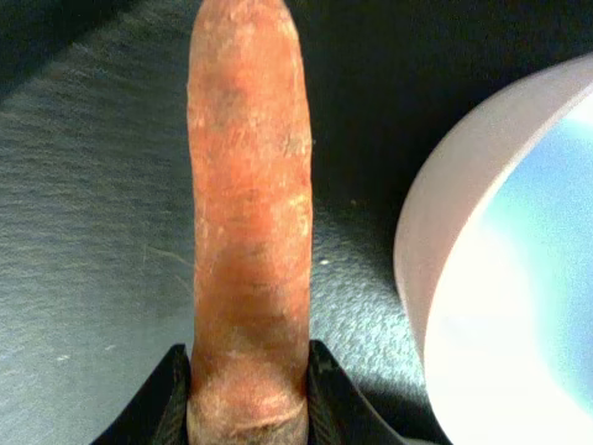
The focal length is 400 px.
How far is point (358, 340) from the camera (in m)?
0.14
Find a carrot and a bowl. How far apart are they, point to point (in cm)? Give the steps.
Carrot: at (251, 186), depth ≈ 7.7 cm
Bowl: at (473, 186), depth ≈ 8.1 cm
Offset across the image ≈ 4.5 cm
Depth offset = 8.1 - 7.7 = 0.4 cm
Distance = √(offset across the image² + depth offset²) = √(4.5² + 0.4²) = 4.5 cm
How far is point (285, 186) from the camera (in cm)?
7.9
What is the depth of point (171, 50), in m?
0.10
